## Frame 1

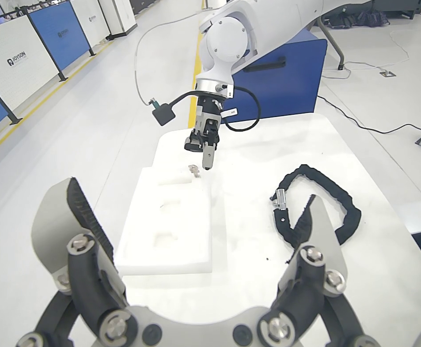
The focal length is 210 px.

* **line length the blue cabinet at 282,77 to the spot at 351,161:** 15 inches.
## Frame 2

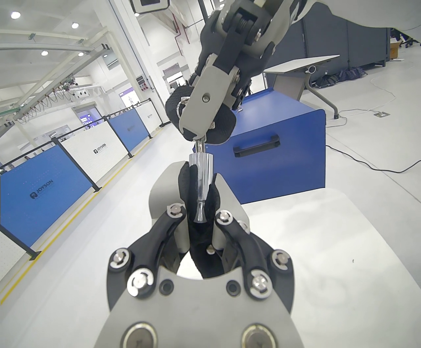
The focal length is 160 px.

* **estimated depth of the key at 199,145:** 5 inches.
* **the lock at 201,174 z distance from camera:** 5 inches.
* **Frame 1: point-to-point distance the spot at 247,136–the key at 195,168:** 10 inches.
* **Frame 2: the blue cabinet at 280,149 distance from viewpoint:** 19 inches.
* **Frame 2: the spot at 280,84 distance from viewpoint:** 91 inches.
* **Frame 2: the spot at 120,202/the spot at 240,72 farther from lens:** The spot at 120,202.
